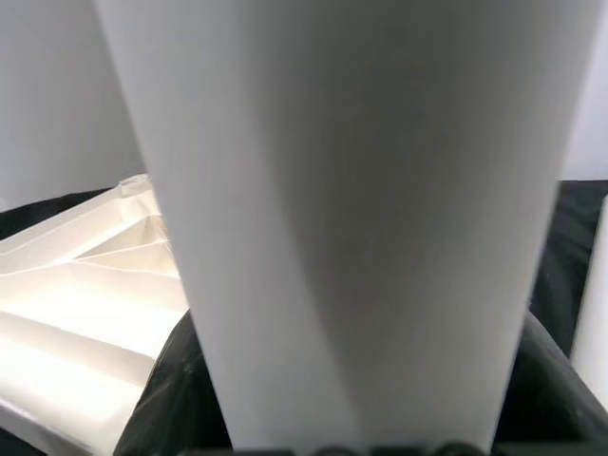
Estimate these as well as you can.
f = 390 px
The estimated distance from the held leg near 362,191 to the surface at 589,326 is 248 millimetres.
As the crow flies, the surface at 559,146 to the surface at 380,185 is 22 millimetres.
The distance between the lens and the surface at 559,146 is 47 millimetres.
